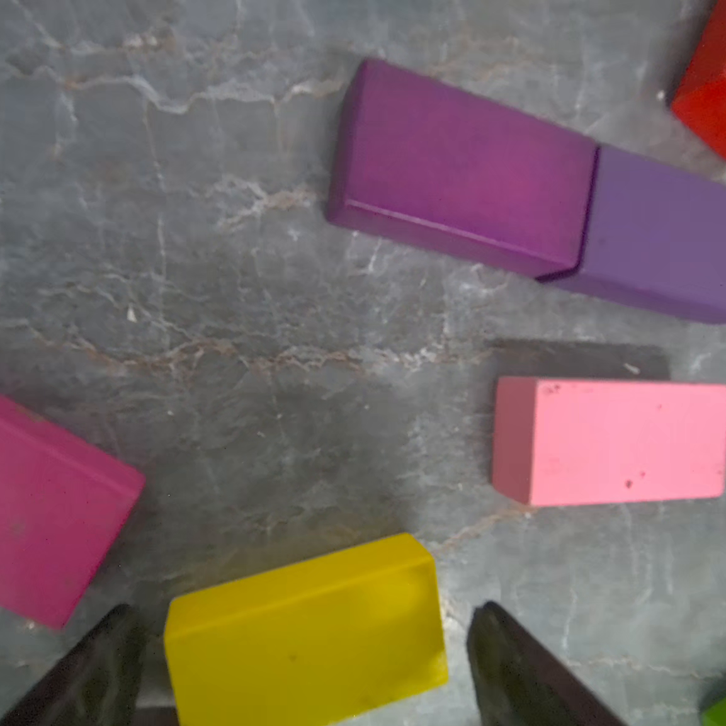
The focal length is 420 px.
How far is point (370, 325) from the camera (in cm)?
10.5
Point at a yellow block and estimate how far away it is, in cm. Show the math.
Position in the image: (305, 643)
Endpoints: (173, 687), (439, 612)
Span in pixels = √((439 - 173)² + (687 - 612)²) = 276 px
True span ≈ 5.9 cm
Distance = focal length × true span / span in pixels = 420 × 5.9 / 276 = 9.0 cm
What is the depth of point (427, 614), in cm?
9.7
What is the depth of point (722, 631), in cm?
13.6
